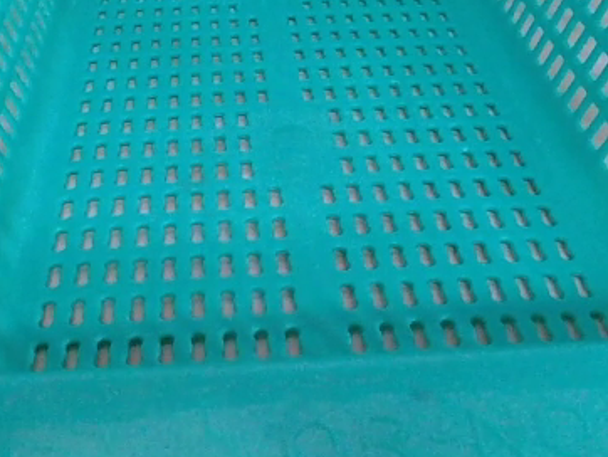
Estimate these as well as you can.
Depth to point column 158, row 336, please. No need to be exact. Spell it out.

Seven inches

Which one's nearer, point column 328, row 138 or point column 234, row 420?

Point column 234, row 420

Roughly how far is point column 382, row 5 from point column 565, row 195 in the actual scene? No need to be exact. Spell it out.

Six inches

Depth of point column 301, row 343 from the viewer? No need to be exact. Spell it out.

Seven inches

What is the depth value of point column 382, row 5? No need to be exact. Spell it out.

Thirteen inches

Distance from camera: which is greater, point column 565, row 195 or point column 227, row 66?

Point column 227, row 66

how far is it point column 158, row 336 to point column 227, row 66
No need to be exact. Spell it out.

Six inches

